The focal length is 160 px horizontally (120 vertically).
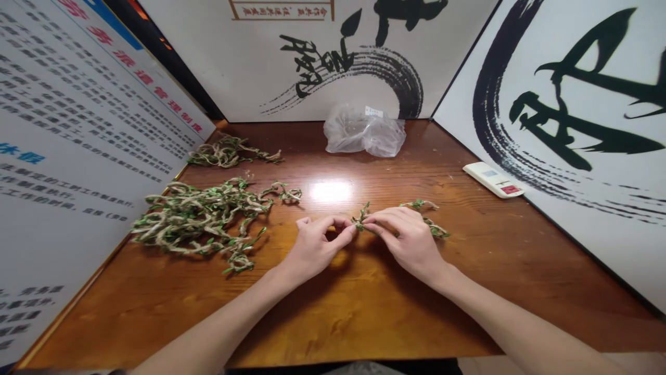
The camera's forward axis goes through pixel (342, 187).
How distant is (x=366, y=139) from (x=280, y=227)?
314 mm

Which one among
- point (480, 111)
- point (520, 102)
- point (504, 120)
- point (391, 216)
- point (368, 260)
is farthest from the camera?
point (480, 111)

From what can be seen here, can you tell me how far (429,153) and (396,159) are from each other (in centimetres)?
10.0

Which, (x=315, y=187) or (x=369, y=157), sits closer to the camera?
(x=315, y=187)

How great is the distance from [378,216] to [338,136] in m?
0.327

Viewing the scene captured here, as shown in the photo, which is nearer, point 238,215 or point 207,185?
point 238,215

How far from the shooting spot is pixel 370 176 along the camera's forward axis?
38.1 centimetres

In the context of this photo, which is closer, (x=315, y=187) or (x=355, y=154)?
(x=315, y=187)

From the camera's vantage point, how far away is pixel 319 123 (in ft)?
1.766

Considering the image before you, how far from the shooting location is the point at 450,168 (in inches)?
16.13

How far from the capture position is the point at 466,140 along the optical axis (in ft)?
1.510

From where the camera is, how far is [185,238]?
28.2 cm

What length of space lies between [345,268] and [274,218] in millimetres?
171

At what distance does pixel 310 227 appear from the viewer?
0.718ft

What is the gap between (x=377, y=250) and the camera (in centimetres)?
27.2

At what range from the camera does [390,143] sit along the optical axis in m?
0.420

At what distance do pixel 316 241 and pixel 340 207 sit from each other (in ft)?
0.407

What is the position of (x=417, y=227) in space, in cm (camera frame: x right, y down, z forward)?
(9.3, 6.6, 20.3)

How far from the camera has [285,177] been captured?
377 mm

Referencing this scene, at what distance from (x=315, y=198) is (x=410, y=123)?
19.99 inches

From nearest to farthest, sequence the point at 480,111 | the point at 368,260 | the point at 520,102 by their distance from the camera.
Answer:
the point at 368,260 → the point at 520,102 → the point at 480,111

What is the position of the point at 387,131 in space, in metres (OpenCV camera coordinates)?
(0.111, -0.183, 0.407)

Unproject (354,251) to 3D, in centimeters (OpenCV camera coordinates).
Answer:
(2.0, 14.4, 27.4)
